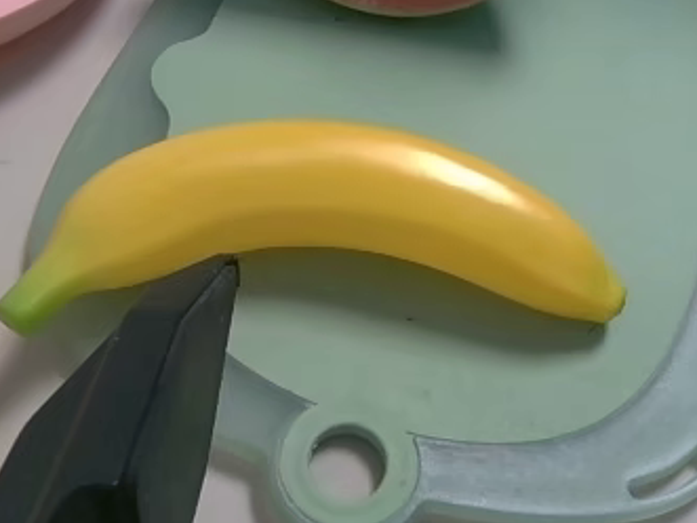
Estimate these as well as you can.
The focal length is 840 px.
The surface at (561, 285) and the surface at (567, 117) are 0.09 meters apart.
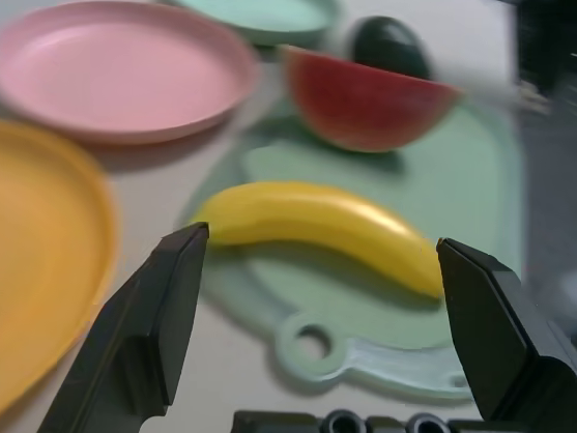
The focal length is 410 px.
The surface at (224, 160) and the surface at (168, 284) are 0.22 meters apart.
